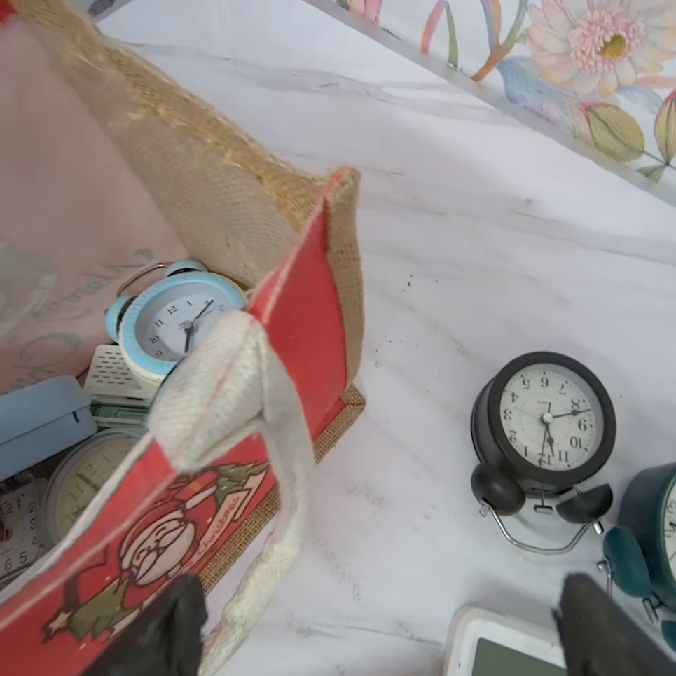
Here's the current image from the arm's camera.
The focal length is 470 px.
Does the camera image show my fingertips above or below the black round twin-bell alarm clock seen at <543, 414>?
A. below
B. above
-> A.
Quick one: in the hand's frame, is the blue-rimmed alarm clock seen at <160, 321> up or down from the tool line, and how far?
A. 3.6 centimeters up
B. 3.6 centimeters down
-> B.
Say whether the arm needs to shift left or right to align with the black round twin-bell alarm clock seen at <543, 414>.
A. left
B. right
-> B.
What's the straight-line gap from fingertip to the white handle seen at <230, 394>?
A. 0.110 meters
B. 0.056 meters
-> B.
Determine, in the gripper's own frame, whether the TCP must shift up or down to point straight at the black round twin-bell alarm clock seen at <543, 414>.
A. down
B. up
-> A.
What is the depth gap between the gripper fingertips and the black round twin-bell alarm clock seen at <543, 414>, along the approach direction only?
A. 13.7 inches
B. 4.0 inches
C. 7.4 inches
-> C.
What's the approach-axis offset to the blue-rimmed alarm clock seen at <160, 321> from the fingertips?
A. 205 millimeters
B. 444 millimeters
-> A.
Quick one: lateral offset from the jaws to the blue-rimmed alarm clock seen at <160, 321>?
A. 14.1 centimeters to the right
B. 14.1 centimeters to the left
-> B.
